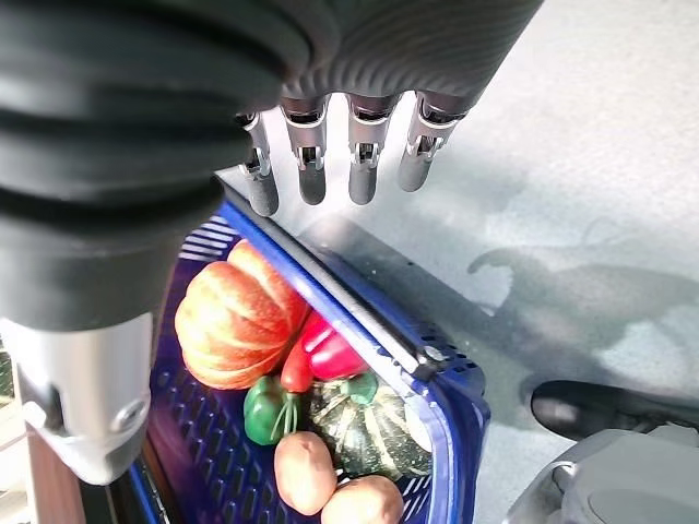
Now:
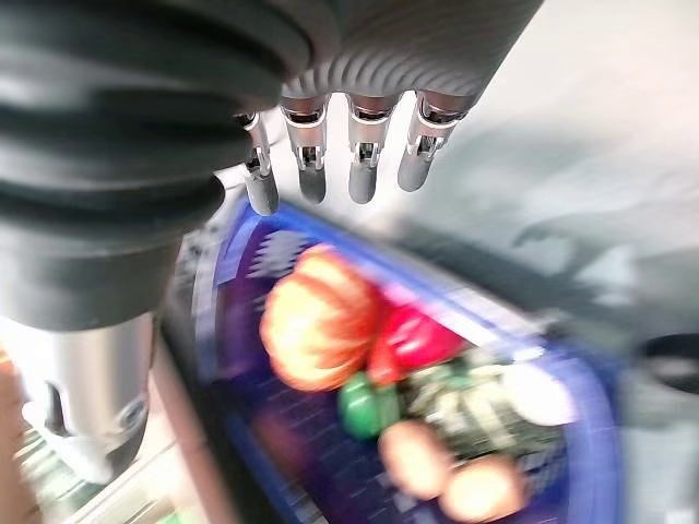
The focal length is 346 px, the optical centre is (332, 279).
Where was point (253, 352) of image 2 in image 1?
[161, 337]
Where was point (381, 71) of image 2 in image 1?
on the gripper
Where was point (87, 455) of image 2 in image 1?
on the gripper
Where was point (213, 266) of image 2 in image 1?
hidden
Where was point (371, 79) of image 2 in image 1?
on the gripper
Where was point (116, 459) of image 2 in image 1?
on the gripper
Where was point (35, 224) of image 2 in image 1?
on the gripper
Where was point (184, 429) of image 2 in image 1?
hidden
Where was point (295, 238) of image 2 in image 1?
[226, 223]
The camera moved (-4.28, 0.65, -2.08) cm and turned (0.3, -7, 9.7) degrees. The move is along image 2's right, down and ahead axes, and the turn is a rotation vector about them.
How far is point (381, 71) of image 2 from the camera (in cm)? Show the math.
Same point in image 1: it moves with the camera, so can't triangulate
Depth ≈ 8.1 cm
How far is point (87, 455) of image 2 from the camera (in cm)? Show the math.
Same point in image 1: it moves with the camera, so can't triangulate
Depth ≈ 7.4 cm
